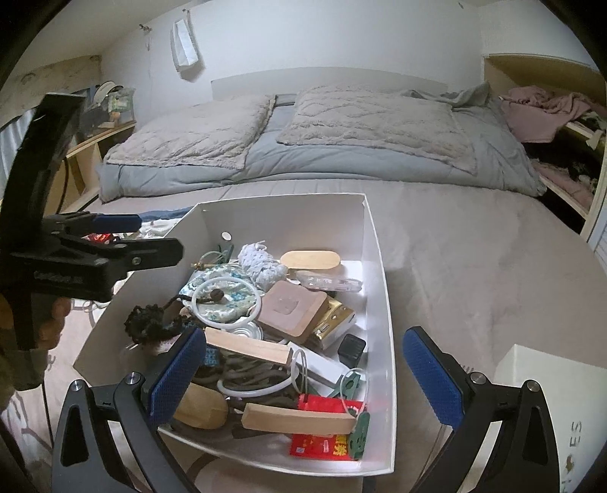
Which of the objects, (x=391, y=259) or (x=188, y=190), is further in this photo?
(x=188, y=190)

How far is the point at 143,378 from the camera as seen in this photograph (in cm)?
6.1

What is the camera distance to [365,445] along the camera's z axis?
15.1cm

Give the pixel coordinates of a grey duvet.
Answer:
(341,151)

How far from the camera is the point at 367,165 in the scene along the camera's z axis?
65.9 centimetres

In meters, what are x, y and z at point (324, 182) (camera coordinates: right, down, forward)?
(0.058, -0.238, 0.680)

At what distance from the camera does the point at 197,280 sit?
0.904ft

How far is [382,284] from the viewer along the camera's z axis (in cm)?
17.8

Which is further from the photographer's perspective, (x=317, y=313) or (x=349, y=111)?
(x=349, y=111)

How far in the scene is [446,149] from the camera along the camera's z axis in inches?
23.53

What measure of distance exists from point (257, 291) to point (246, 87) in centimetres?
107.4

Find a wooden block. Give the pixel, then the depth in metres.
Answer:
[296,419], 0.145 metres

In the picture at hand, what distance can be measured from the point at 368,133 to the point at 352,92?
0.795ft

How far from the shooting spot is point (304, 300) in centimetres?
25.5

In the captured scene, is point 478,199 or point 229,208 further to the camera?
point 478,199

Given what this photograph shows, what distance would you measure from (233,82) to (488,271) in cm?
123.7

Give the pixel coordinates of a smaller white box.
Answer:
[549, 398]

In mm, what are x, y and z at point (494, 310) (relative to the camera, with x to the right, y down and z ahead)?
(296, 78, 273)

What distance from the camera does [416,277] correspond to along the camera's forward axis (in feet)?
1.138

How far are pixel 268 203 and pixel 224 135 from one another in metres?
0.575
